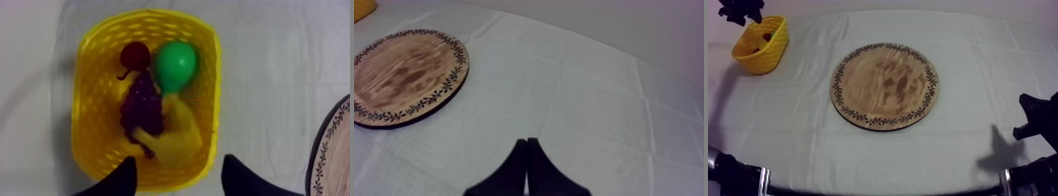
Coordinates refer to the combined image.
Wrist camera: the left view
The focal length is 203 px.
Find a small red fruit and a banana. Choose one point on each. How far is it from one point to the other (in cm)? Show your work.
Small red fruit: at (135, 54), depth ≈ 30.0 cm
Banana: at (180, 141), depth ≈ 28.9 cm
Gap in the image plane ≈ 14.7 cm
Depth gap = 30.0 − 28.9 = 1.1 cm
Distance = √(gap in the image plane² + depth gap²) = √(14.7² + 1.1²) = 14.7 cm
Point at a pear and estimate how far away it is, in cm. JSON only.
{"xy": [177, 62], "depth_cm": 27.6}
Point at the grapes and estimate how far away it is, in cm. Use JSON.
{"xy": [141, 107], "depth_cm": 30.3}
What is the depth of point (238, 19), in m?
0.338
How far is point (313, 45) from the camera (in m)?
0.321
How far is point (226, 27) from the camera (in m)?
0.340
